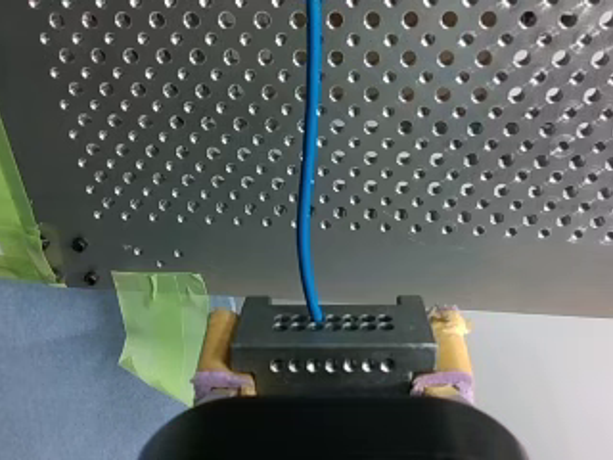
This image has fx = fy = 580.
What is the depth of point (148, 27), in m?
0.325
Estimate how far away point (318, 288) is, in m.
0.416
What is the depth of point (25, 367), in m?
0.505
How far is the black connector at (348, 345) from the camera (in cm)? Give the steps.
True size ≈ 4.2 cm
Edge pixels: (230, 345), (433, 345)
Size in pixels = 433 - 230 = 203 px
Distance = focal length × true size / size in pixels = 580 × 4.2 / 203 = 12.0 cm
